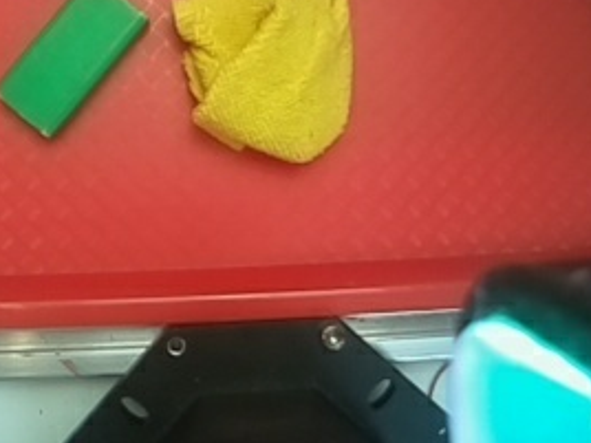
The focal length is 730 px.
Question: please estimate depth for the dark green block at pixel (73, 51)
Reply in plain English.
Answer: In this image, the depth of the dark green block at pixel (73, 51) is roughly 27.3 cm.

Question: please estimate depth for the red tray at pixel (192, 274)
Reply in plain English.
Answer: In this image, the depth of the red tray at pixel (192, 274) is roughly 29.4 cm.

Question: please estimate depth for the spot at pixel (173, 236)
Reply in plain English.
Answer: In this image, the depth of the spot at pixel (173, 236) is roughly 29.5 cm.

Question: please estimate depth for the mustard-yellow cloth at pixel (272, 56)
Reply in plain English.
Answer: In this image, the depth of the mustard-yellow cloth at pixel (272, 56) is roughly 26.7 cm.

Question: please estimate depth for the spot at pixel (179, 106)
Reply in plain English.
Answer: In this image, the depth of the spot at pixel (179, 106) is roughly 29.2 cm.

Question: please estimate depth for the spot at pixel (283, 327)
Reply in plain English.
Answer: In this image, the depth of the spot at pixel (283, 327) is roughly 28.2 cm.

